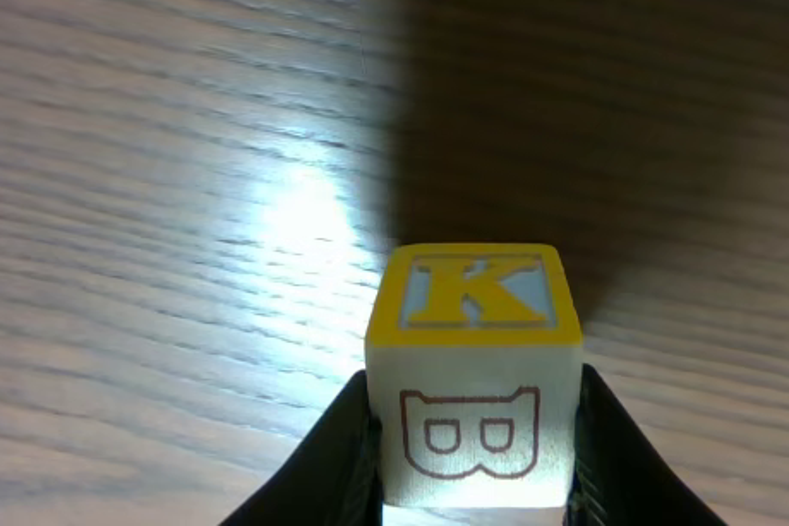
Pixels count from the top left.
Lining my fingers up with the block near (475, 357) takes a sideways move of 0.2 centimeters to the right.
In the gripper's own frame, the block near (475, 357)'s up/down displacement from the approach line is 2.4 centimeters up.
